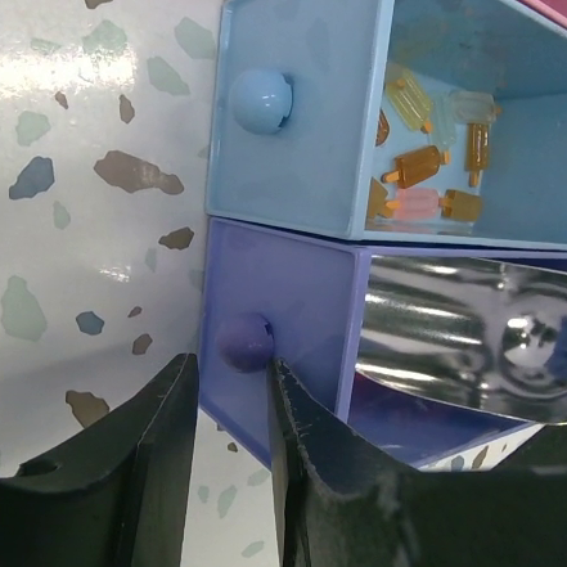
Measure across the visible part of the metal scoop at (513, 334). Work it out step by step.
Actual span ~ 5.6 cm
Opposite edges: (500, 415), (525, 266)
Span in pixels = sqrt((525 - 500)**2 + (415 - 266)**2) = 151 px
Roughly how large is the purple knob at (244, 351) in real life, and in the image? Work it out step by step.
Actual span ~ 1.8 cm
Opposite edges: (244, 314), (244, 372)
Span in pixels = 372 - 314 = 58 px
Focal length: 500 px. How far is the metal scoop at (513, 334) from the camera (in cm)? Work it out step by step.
Depth = focal length * actual span / span in pixels = 500 * 5.6 / 151 = 18.5 cm
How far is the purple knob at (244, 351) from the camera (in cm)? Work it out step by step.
Depth = focal length * actual span / span in pixels = 500 * 1.8 / 58 = 15.5 cm
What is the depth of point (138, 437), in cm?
8.5
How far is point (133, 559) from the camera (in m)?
0.070
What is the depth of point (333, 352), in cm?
13.1
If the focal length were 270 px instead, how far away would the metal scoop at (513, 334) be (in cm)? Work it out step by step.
Depth = focal length * actual span / span in pixels = 270 * 5.6 / 151 = 10.0 cm
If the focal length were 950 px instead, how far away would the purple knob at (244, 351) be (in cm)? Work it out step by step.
Depth = focal length * actual span / span in pixels = 950 * 1.8 / 58 = 29.5 cm
